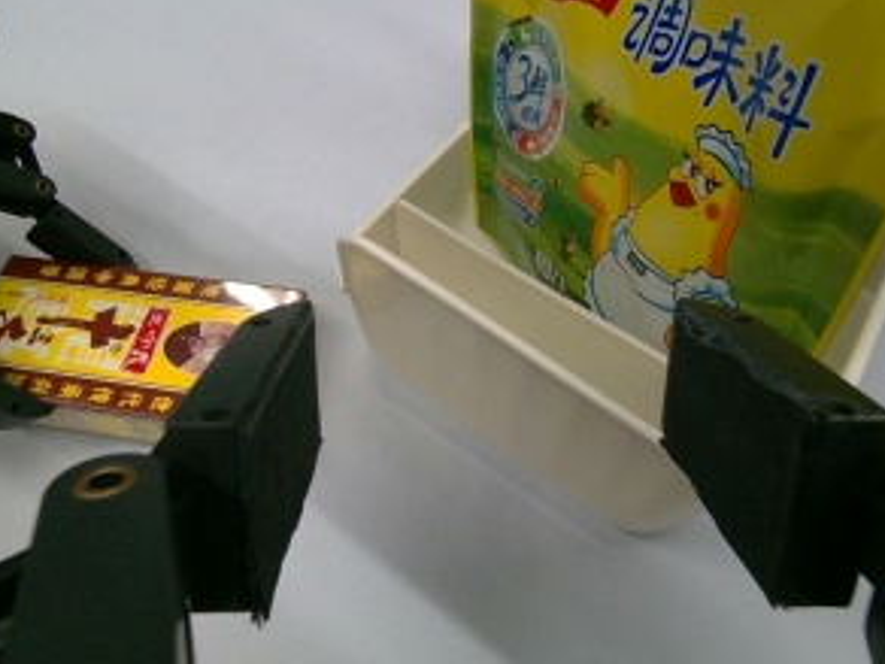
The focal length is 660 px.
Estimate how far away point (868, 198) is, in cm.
12.5
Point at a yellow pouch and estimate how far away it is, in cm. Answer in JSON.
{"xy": [704, 104], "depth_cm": 14.8}
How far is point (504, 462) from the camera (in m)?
0.233
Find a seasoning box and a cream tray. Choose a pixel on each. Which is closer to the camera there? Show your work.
Seasoning box: at (119, 335), depth: about 23.5 cm
Cream tray: at (507, 392), depth: about 17.9 cm
Comparison: 17.9 < 23.5
Answer: cream tray
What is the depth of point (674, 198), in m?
0.163
